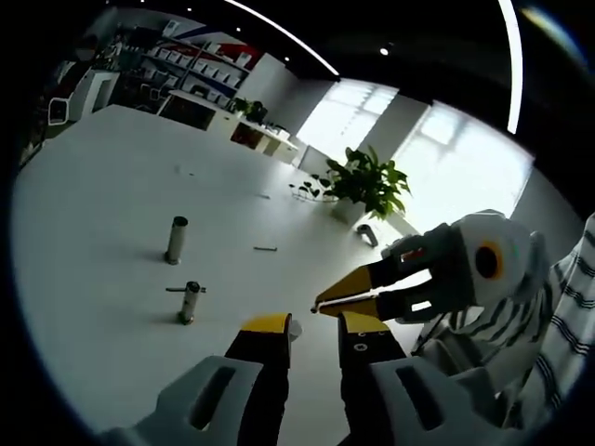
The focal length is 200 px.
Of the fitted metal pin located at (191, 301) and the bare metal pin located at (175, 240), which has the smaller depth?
The fitted metal pin
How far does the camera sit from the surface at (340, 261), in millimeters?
529 millimeters
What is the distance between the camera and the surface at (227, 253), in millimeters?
300 millimeters
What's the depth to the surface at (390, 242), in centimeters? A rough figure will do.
121 centimeters
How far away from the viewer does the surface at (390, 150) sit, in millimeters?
2511 millimeters
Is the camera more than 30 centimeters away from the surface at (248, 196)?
Yep
